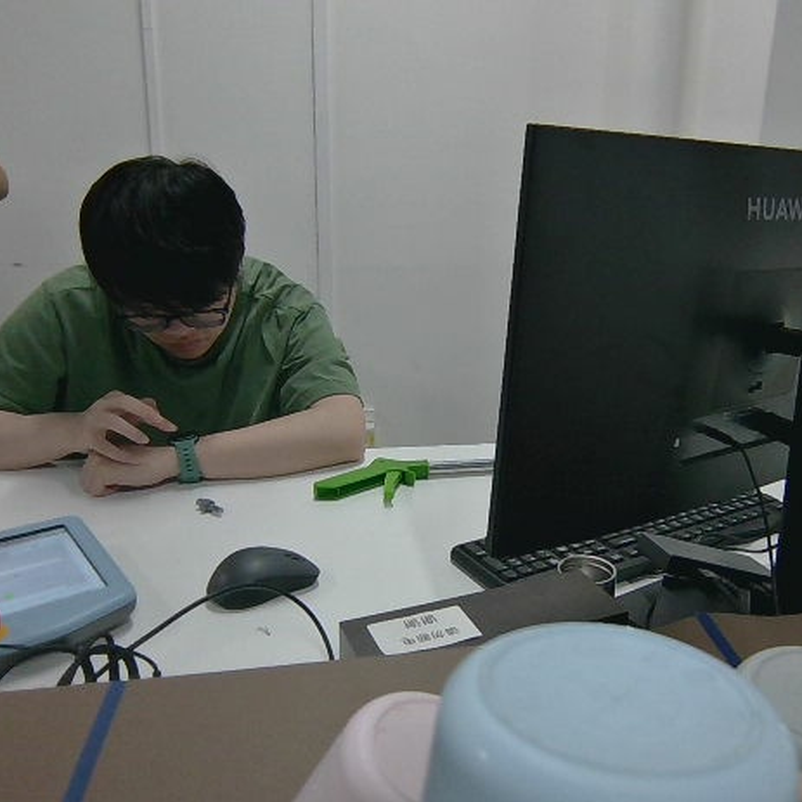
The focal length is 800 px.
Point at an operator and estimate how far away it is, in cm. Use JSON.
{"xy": [167, 347], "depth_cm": 111.5}
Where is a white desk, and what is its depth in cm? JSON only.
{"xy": [359, 555], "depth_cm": 89.1}
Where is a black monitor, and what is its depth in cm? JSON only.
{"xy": [686, 347], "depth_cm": 64.6}
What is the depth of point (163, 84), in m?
2.063
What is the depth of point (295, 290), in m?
1.262
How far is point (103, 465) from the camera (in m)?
1.004
